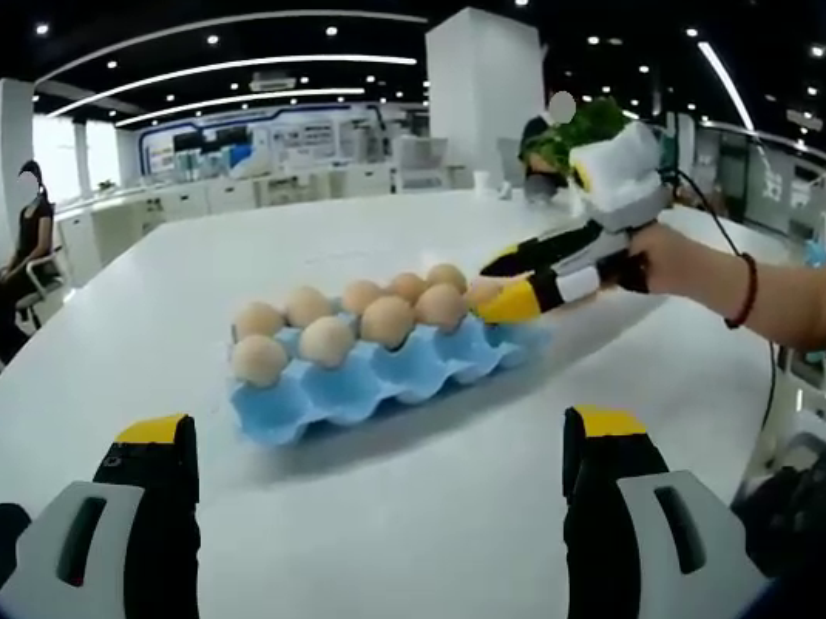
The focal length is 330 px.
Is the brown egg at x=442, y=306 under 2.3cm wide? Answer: nope
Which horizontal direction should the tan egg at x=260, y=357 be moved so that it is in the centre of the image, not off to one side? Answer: right
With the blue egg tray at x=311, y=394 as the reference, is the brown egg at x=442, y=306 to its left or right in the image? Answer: right
